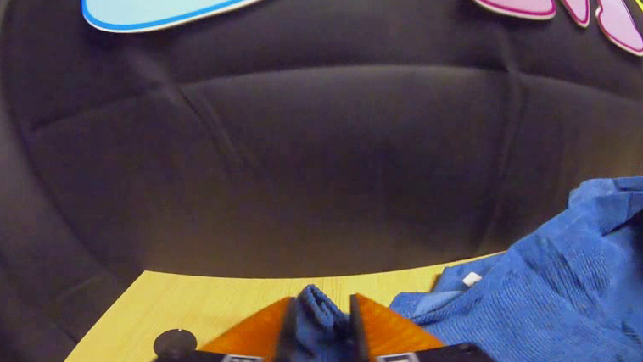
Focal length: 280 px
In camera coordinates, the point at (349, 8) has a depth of 19 cm.
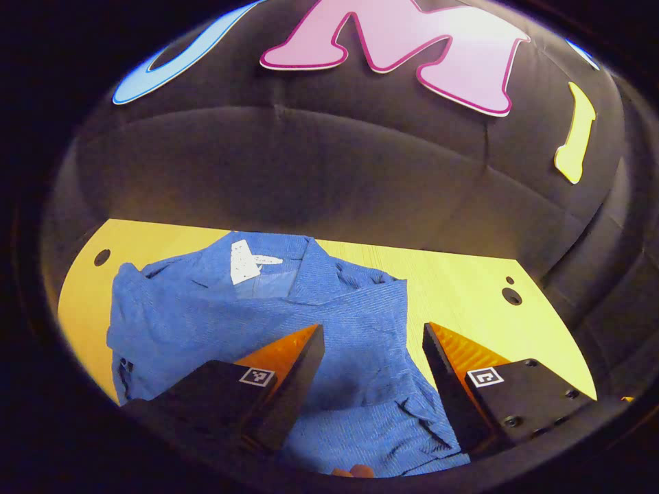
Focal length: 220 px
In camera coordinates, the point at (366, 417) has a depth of 16 cm.
